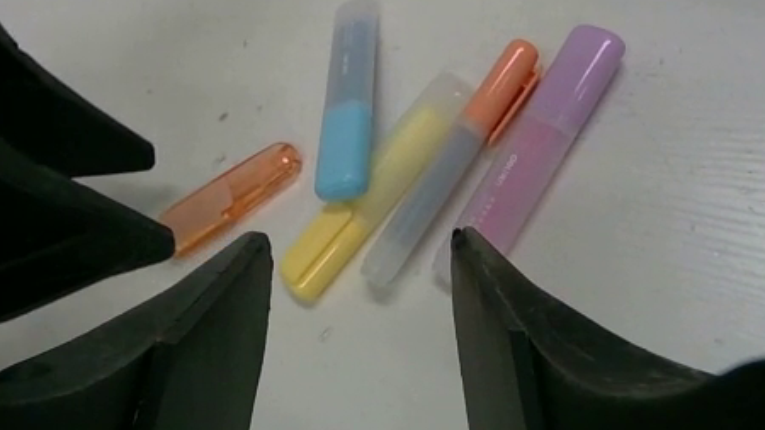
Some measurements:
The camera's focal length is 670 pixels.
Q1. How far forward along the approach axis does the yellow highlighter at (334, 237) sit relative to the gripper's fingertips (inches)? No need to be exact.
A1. 3

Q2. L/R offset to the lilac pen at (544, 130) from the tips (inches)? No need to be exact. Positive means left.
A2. -3

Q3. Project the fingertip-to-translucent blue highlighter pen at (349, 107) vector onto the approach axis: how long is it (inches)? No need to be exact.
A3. 5

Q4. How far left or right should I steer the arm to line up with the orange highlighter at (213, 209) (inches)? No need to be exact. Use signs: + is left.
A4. 3

